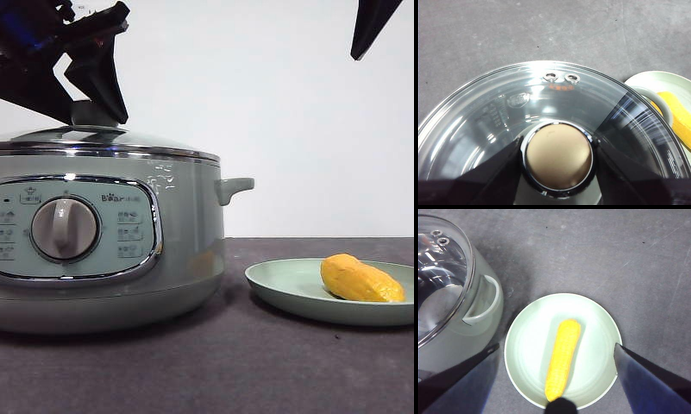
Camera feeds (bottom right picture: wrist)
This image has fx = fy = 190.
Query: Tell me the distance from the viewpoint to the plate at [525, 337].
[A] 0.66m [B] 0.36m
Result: [B]
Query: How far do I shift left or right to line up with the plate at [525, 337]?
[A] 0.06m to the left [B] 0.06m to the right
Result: [A]
